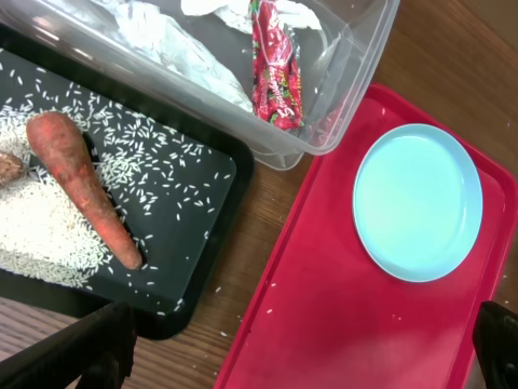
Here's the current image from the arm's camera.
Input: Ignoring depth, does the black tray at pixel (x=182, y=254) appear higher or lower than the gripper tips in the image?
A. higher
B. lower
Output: A.
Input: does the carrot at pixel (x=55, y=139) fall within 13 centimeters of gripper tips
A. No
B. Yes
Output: A.
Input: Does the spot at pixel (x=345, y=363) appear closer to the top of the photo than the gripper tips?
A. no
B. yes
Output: A.
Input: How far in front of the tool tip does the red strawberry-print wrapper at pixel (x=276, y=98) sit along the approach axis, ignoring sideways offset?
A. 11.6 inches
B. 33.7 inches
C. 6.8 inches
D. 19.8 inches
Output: A.
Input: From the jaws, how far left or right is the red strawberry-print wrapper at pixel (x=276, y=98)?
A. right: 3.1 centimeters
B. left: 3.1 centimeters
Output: B.
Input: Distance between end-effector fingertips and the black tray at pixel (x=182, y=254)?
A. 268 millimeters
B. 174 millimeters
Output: A.
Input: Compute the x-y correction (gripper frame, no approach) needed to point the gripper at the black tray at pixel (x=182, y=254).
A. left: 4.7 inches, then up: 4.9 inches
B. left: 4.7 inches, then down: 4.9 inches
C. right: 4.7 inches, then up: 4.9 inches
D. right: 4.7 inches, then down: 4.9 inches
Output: B.
